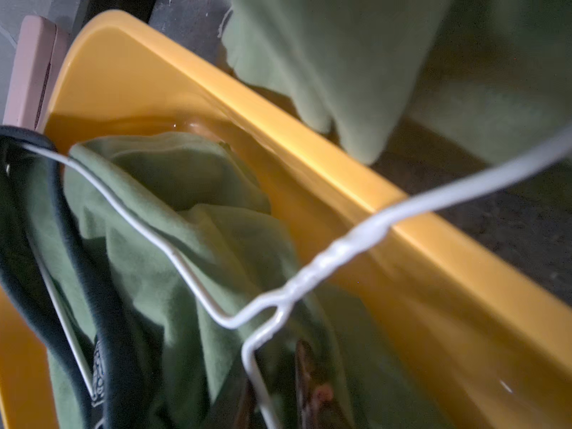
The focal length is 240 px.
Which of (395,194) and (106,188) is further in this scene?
(106,188)

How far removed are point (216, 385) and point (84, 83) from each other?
0.161m

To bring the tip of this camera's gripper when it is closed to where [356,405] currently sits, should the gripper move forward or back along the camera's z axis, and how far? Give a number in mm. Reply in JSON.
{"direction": "back", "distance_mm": 26}

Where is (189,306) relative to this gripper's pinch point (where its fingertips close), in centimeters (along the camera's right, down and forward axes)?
(-3.8, -1.5, 0.4)

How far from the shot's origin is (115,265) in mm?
110

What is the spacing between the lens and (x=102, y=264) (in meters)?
0.119

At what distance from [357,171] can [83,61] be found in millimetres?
157

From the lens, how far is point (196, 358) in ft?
0.315

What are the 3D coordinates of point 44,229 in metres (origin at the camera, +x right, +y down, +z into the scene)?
(-0.138, 0.008, 0.132)

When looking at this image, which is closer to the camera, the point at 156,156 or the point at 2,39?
the point at 156,156

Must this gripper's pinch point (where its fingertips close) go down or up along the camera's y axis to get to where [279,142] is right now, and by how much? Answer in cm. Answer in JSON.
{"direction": "up", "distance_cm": 7.0}

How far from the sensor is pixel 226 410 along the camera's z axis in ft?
0.203

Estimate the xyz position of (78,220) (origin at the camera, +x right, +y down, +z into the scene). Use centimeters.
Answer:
(-10.9, 0.3, 12.2)

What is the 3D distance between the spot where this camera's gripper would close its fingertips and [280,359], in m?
0.014

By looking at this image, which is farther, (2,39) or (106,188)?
(2,39)

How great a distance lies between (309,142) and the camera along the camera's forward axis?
0.214 feet

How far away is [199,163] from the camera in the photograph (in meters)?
0.118

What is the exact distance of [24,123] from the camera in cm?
28.1

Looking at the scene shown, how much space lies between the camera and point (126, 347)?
10.3 centimetres

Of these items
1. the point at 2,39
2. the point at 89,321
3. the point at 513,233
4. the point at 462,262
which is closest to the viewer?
the point at 462,262

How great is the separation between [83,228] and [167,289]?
0.062 metres

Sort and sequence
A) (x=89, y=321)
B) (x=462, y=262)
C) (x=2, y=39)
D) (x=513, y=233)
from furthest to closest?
(x=2, y=39)
(x=89, y=321)
(x=513, y=233)
(x=462, y=262)

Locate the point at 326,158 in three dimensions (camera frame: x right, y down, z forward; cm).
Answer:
(1.1, -1.4, 6.4)

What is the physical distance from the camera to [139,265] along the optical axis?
0.350 ft

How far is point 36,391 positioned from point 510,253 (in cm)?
30.4

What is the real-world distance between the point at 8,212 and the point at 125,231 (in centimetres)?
9.0

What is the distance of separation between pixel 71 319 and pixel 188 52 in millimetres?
145
